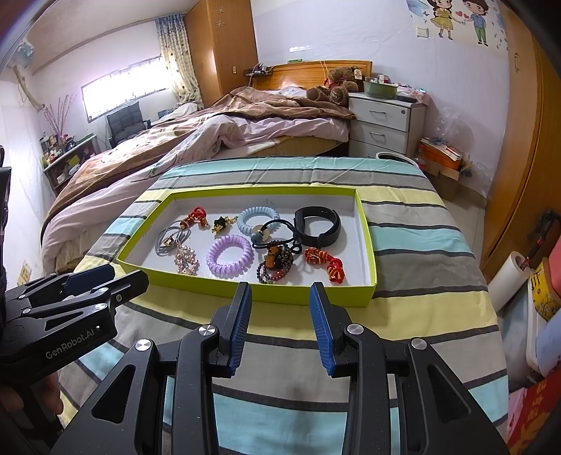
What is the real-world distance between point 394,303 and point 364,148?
4.087ft

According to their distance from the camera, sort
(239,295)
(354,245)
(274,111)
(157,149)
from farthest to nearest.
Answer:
(274,111)
(157,149)
(354,245)
(239,295)

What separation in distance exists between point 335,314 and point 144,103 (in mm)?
3097

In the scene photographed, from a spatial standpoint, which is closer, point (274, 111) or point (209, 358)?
point (209, 358)

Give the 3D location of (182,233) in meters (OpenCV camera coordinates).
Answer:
(-0.132, -0.003, 0.276)

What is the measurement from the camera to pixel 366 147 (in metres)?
1.165

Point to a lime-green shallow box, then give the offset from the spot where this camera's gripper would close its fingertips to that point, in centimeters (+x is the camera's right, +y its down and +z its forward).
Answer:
(369, 245), offset (8.4, -2.7, 6.1)

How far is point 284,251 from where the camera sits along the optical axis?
0.660 feet

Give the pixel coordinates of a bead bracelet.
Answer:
(275, 266)

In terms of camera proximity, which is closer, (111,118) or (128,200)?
(128,200)

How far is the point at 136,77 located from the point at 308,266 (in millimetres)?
3129

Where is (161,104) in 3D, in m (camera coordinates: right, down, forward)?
(-1.534, -1.717, 2.132)

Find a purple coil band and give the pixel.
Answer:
[229,256]

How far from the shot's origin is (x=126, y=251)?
220mm

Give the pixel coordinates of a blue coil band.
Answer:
[257,218]

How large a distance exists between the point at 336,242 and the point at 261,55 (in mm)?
2683

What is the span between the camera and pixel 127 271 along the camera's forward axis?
0.212 metres

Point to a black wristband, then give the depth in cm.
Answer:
(316, 225), 26.1 cm

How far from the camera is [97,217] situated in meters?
0.530

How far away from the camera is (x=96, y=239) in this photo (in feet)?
1.788

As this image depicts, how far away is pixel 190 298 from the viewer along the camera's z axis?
0.198m

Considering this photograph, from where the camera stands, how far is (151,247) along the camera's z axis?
10.26 inches
